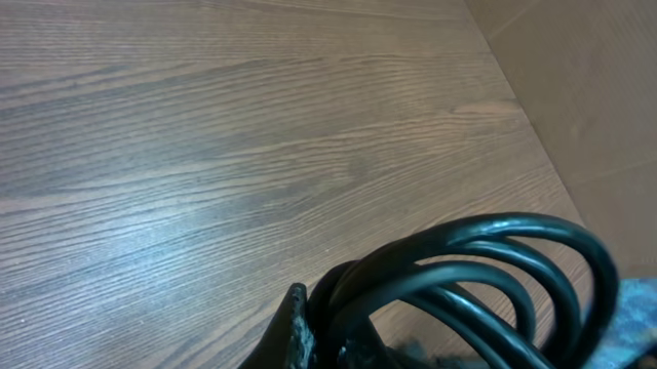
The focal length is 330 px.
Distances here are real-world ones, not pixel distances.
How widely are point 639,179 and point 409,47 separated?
0.50m

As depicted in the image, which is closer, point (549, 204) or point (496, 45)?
point (549, 204)

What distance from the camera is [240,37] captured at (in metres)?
0.44

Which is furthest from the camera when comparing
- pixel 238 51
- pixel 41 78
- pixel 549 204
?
pixel 549 204

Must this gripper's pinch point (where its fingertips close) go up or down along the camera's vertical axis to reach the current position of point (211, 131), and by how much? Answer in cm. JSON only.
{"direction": "up", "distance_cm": 9.3}

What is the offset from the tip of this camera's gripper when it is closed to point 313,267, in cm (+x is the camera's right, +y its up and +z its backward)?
(-1.7, -5.9, -28.2)

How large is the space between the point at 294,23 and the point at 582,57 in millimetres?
571

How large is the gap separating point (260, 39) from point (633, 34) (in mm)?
648

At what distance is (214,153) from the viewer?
365 mm

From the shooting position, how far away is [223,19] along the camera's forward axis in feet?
1.42

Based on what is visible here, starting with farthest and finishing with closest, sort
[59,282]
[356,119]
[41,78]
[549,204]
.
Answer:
[549,204] → [356,119] → [41,78] → [59,282]

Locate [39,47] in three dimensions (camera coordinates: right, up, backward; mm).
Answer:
(-277, 131, -316)

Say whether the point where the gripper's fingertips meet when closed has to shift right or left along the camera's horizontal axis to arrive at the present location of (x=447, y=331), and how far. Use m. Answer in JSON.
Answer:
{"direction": "right", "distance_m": 0.155}

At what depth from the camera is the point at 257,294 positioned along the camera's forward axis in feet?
1.11

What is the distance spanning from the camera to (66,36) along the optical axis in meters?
0.33

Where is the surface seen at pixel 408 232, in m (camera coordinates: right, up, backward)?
(0.109, -0.066, -0.463)

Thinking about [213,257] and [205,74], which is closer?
[213,257]

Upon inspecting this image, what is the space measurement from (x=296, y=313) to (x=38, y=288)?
291mm

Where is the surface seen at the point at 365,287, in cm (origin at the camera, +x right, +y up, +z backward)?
(0.9, -2.4, -7.9)

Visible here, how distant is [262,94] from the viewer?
0.42 metres

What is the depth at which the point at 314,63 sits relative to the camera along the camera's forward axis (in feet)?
1.59

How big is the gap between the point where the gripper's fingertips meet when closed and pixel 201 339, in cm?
25.8

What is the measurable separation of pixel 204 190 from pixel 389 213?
0.794 ft

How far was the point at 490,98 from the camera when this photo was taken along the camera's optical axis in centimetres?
70.0

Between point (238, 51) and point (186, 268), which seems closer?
point (186, 268)

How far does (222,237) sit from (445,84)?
0.51 meters

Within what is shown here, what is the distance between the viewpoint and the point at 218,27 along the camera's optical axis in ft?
1.39
